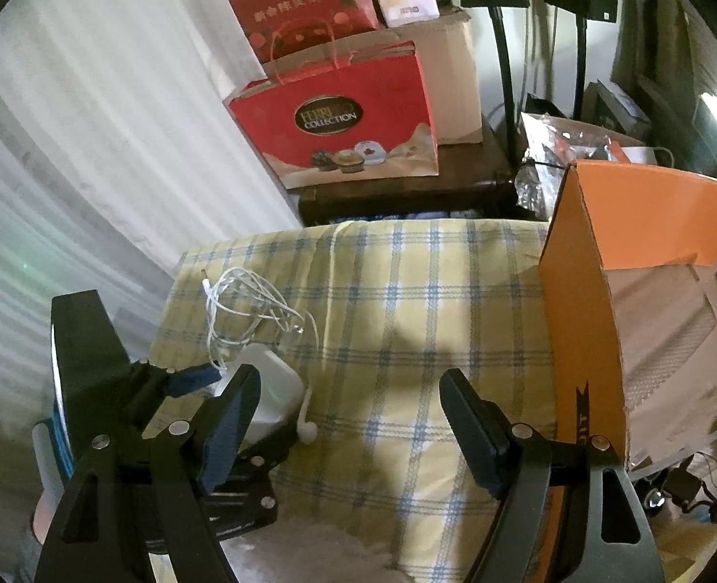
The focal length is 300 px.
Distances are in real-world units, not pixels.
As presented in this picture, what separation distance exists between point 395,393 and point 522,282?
0.111m

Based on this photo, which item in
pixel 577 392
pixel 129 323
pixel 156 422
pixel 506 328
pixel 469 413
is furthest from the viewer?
pixel 129 323

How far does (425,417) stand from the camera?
0.160 metres

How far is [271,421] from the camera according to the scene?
0.168 meters

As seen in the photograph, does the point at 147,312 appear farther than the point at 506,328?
Yes

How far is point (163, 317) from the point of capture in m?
0.273

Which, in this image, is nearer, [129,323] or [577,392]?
[577,392]

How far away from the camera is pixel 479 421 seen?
7.9 cm

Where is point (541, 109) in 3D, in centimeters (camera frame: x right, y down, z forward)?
(47.5, -46.5, 54.7)

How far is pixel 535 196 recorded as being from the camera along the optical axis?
33.2cm

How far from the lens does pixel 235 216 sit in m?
0.412

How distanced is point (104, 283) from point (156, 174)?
16.9 centimetres

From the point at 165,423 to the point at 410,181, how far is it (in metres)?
0.509

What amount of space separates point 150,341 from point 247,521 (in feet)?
1.376

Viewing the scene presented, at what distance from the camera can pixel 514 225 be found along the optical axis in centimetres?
20.0

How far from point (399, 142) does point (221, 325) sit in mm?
387

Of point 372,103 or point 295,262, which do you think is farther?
point 372,103

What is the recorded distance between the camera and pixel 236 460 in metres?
0.129

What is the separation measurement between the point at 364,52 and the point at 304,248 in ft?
1.110

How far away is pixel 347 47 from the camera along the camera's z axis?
35.1cm

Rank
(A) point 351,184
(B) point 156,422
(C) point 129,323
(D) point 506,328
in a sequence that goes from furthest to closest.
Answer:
(A) point 351,184, (C) point 129,323, (B) point 156,422, (D) point 506,328

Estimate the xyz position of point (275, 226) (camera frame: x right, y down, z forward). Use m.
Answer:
(-0.141, -0.110, 0.484)

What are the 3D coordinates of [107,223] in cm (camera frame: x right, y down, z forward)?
(-28.4, -7.7, 24.0)
